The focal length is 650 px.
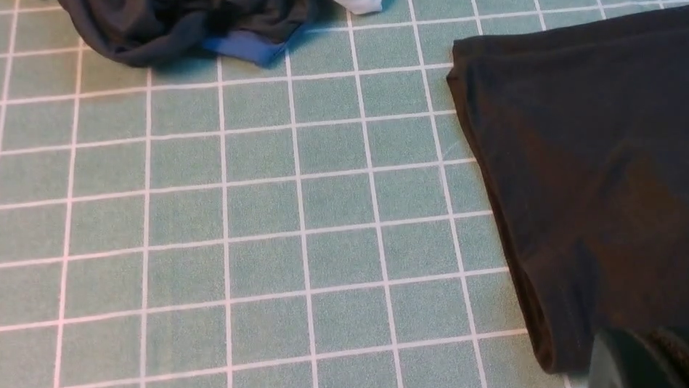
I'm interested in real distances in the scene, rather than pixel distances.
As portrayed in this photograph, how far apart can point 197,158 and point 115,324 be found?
11.6 centimetres

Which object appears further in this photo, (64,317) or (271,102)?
(271,102)

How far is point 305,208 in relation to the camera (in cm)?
42.2

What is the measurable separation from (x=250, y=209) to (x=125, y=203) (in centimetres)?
7.8

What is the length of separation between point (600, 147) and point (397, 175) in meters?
0.138

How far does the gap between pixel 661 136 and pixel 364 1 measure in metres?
0.229

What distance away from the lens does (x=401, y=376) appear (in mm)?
373

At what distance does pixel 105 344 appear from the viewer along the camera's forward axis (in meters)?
0.385

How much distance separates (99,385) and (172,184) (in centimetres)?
12.9

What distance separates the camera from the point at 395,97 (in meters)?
0.458

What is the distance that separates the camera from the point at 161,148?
443 mm

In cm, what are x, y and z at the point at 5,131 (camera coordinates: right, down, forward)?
(-22.1, -4.1, 45.1)

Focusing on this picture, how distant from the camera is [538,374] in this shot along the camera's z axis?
37.2 cm

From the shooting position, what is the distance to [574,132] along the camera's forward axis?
436 millimetres

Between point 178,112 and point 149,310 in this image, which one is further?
point 178,112

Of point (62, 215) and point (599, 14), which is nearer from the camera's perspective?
point (62, 215)

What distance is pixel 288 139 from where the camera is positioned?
445 mm

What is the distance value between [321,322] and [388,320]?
0.130 ft

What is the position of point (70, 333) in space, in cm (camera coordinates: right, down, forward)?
(-15.7, 8.0, 38.9)

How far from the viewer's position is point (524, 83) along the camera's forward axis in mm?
450

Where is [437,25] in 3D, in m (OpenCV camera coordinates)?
(0.069, -0.125, 0.486)
